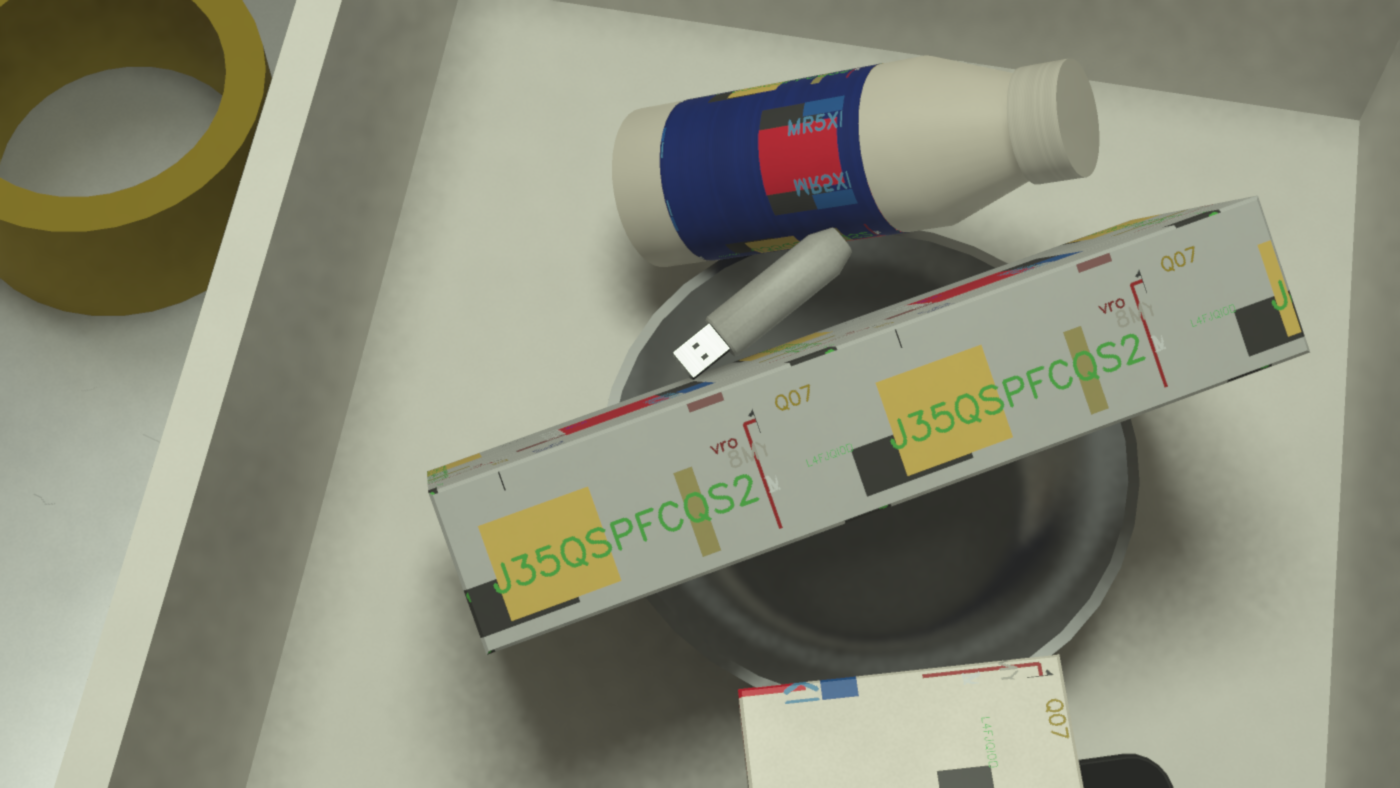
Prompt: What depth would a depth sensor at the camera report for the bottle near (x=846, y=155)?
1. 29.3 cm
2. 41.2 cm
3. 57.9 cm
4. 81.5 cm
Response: 3. 57.9 cm

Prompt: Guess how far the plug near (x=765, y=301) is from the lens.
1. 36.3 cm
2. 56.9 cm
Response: 2. 56.9 cm

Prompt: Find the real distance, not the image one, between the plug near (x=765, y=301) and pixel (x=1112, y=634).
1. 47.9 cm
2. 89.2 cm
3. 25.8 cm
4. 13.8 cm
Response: 4. 13.8 cm

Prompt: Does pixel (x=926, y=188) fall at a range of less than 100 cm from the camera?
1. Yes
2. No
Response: 1. Yes

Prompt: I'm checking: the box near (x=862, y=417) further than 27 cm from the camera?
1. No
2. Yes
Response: 2. Yes

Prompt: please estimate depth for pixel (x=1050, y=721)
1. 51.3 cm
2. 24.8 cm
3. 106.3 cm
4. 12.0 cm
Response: 1. 51.3 cm

